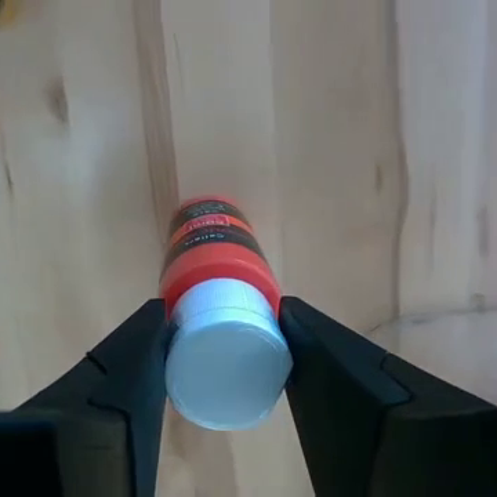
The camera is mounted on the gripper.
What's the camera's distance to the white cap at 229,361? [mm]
89 millimeters.
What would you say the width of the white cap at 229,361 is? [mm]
24 millimeters.
